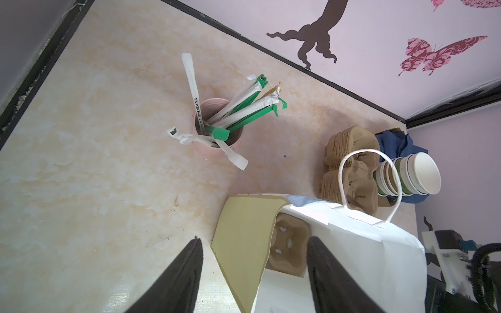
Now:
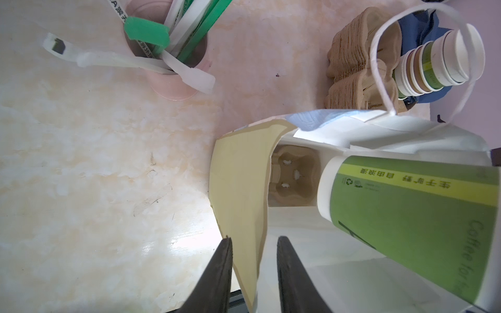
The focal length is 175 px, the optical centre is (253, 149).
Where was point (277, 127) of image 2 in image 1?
[281, 201]
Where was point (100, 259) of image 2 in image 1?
[105, 282]
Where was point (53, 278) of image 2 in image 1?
[62, 290]
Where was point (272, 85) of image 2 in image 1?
[279, 162]
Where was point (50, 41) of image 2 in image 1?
[170, 129]
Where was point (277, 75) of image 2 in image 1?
[284, 155]
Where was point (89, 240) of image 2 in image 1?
[104, 259]
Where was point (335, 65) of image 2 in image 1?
[329, 158]
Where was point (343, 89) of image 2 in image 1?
[334, 178]
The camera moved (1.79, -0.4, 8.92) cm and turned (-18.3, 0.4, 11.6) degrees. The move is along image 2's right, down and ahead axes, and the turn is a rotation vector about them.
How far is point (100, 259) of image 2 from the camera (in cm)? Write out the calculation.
Same point in image 1: (105, 282)
Lens distortion: small, but non-square pixels can throw off triangulation
Estimated depth ≈ 27.2 cm
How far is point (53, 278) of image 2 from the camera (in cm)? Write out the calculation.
Same point in image 1: (62, 290)
Lens distortion: small, but non-square pixels can throw off triangulation
Estimated depth ≈ 25.3 cm
